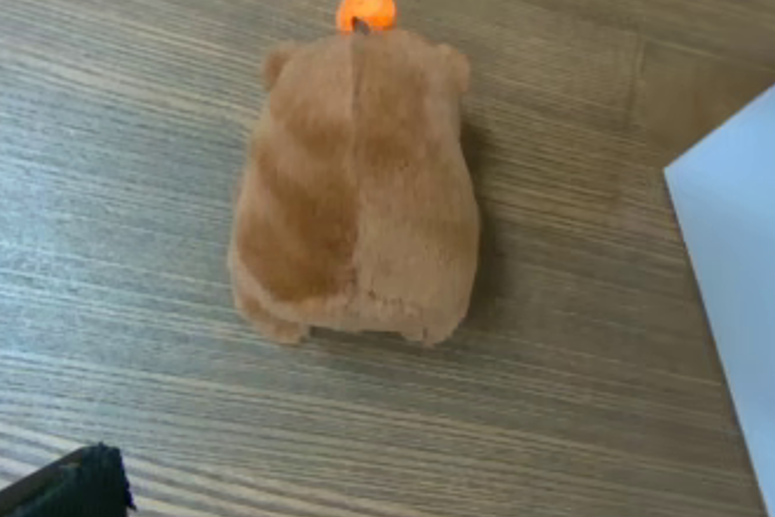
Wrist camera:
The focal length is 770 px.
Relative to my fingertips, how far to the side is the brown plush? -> 0.039 metres left
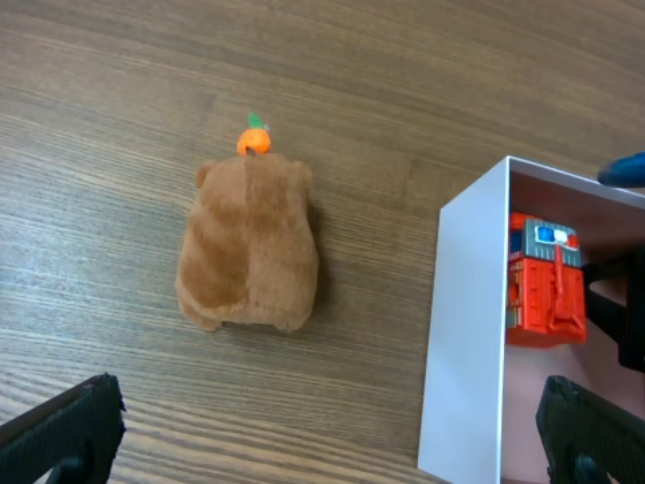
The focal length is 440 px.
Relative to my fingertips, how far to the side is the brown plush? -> 0.043 metres left
